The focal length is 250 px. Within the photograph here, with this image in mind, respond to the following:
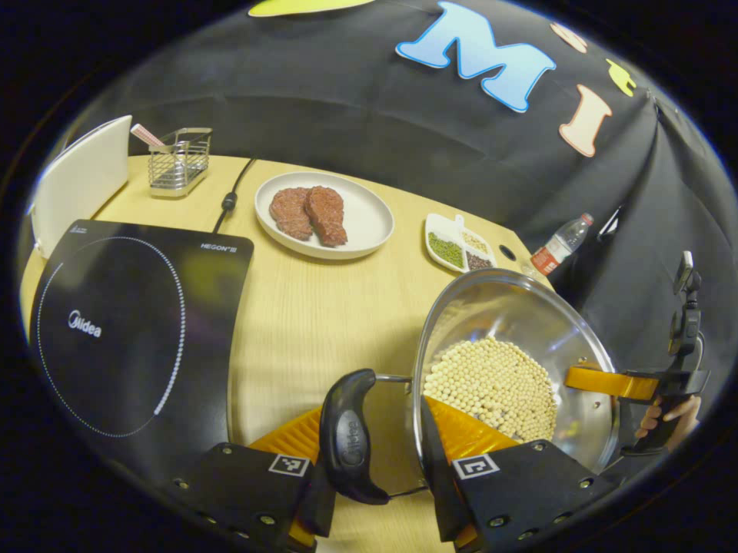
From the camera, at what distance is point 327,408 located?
92 millimetres

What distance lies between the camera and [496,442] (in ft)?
0.232

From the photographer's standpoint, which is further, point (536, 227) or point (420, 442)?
point (536, 227)

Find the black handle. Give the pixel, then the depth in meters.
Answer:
(347, 438), 0.078 meters

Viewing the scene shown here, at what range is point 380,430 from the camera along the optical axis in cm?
14.7

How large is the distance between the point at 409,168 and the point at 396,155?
44 millimetres

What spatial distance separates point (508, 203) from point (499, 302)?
0.451 metres

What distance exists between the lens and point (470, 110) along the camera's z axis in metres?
0.341

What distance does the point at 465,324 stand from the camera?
8.73 inches

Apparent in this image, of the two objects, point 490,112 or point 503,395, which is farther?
point 490,112

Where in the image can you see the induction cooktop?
(131, 323)

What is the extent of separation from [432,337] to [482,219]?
0.494 meters

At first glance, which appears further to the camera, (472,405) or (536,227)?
(536,227)

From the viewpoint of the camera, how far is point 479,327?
9.13 inches

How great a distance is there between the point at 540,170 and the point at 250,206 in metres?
0.630

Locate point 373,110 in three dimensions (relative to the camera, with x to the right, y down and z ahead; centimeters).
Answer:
(0.3, -32.4, 33.3)

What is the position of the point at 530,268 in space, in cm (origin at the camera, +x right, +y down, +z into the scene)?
(36.9, -2.3, 47.5)

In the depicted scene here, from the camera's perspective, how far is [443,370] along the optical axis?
190mm

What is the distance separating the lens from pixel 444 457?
0.220ft
